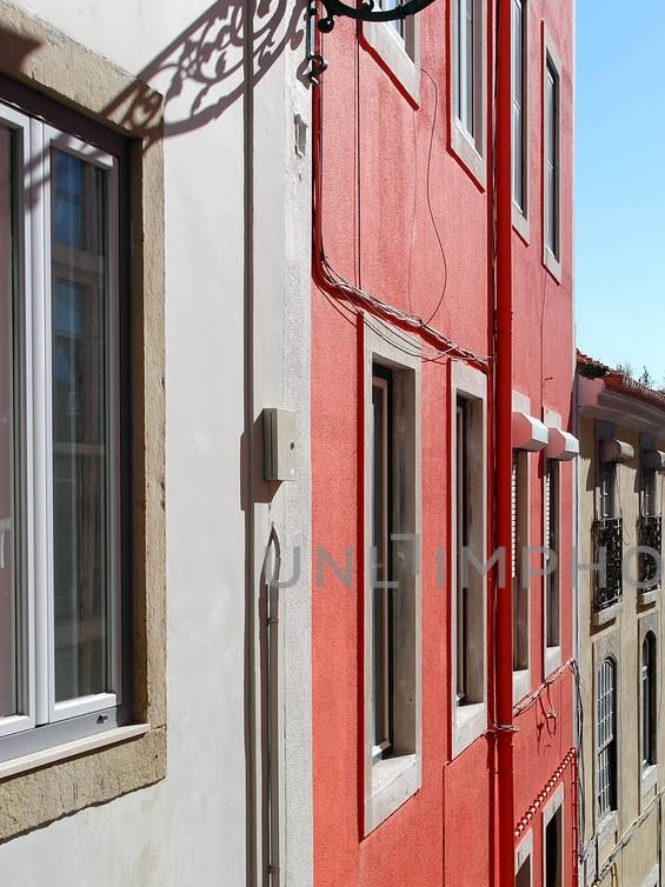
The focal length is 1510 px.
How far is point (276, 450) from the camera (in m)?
4.73
